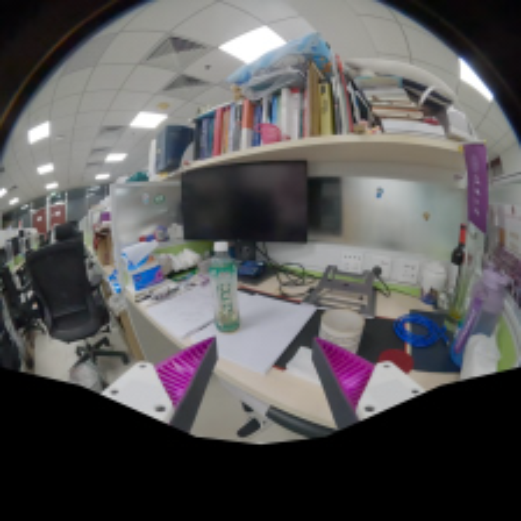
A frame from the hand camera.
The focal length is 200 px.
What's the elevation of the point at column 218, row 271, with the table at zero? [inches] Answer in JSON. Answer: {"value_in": 6}
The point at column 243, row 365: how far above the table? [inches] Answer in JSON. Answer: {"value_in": 0}
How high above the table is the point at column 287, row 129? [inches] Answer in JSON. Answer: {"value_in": 21}
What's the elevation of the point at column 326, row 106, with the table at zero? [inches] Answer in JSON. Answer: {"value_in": 24}
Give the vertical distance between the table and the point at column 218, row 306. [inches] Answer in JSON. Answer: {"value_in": 3}
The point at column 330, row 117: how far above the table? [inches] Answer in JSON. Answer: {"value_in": 23}
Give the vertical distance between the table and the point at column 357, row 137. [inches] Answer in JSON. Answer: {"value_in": 19}
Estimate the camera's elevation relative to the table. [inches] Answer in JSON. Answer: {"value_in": 11}
